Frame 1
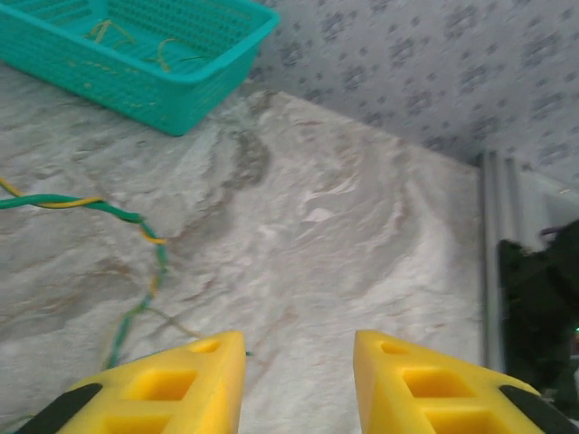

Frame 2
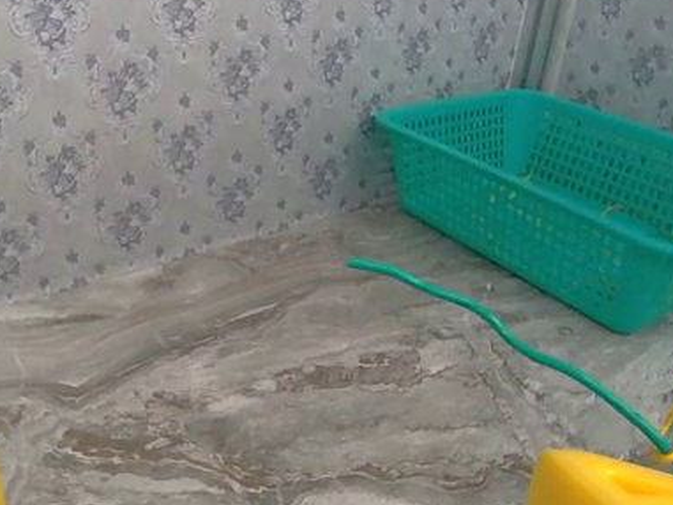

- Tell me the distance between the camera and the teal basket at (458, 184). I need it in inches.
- 26.9 in
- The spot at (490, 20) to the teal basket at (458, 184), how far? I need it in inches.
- 10.4 in
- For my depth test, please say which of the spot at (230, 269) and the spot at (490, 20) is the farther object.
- the spot at (490, 20)
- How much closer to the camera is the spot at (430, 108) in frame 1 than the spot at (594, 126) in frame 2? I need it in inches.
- 8.9 in
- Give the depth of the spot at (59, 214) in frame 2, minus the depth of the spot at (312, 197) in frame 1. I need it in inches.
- 5.5 in
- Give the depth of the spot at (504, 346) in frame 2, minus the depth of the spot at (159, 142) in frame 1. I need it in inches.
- 5.4 in
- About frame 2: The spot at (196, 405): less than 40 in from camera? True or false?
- true
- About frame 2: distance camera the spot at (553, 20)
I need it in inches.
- 34.0 in
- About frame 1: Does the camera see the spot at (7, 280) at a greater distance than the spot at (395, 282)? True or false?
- false
